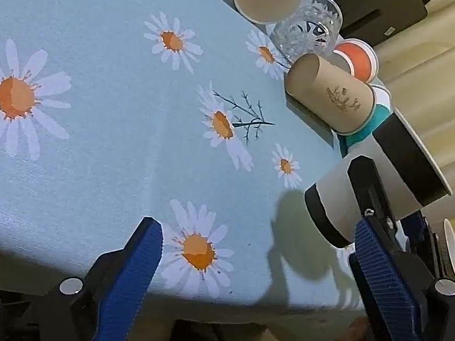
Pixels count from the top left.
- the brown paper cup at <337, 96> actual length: 10.2 cm
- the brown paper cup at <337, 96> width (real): 5.6 cm
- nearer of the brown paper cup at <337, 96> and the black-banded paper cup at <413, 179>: the black-banded paper cup
